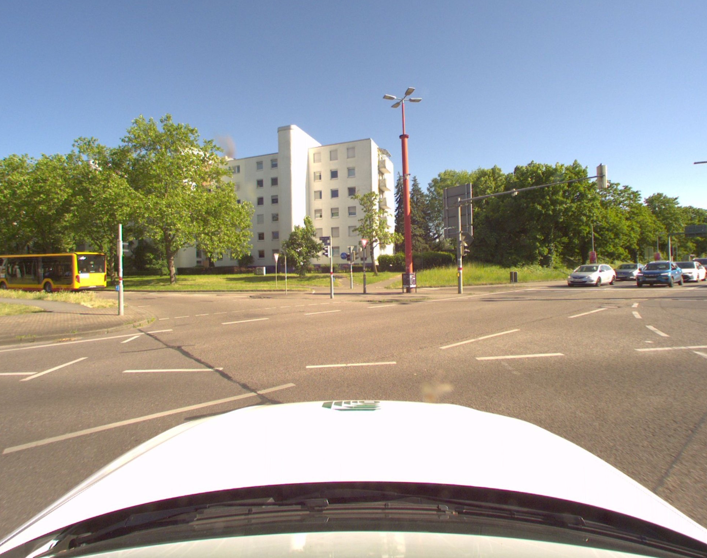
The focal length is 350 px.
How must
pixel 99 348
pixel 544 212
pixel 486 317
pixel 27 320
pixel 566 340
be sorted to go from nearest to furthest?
pixel 566 340 → pixel 99 348 → pixel 486 317 → pixel 27 320 → pixel 544 212

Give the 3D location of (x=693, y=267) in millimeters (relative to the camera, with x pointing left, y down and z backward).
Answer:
(-23130, -778, -24582)

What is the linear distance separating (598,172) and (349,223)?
115ft

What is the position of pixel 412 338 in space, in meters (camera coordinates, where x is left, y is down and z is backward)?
(-1.31, 1.30, -7.94)

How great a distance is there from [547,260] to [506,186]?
404 inches

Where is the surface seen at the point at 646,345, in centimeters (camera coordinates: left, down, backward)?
(-532, 118, -659)

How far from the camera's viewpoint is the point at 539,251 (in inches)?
1551

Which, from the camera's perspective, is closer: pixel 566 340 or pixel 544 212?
pixel 566 340

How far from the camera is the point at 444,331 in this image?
861 centimetres

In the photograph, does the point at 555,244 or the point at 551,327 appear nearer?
the point at 551,327

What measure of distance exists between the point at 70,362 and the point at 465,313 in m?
10.6

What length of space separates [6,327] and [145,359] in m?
8.32

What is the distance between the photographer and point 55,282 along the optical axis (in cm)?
2763

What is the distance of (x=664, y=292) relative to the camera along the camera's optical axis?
16.9 meters

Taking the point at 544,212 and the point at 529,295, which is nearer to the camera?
the point at 529,295

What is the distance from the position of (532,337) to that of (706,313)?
6385 mm

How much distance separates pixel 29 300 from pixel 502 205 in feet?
138

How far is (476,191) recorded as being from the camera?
59.8m

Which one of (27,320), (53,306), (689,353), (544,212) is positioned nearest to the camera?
(689,353)

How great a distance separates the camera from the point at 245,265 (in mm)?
53797

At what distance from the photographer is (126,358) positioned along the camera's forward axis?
6.78 m

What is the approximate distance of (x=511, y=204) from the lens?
3967cm

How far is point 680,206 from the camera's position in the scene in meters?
74.7
